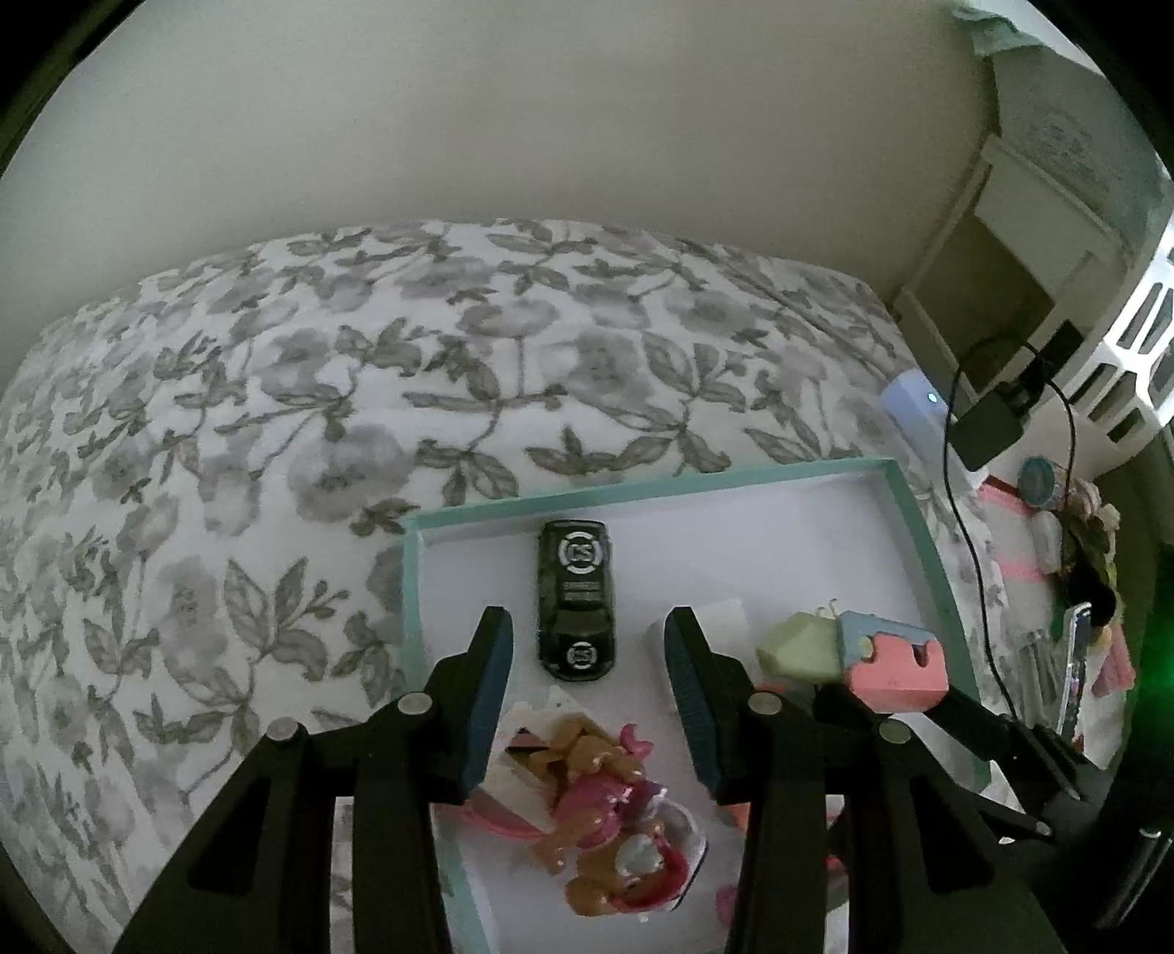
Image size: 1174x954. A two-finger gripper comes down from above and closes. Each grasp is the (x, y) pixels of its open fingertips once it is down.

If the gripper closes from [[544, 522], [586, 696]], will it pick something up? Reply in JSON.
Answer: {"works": false, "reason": "blocked"}

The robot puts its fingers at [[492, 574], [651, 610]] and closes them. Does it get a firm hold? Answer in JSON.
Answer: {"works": true}

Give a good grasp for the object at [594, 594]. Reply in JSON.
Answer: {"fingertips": [[514, 605], [629, 602]]}

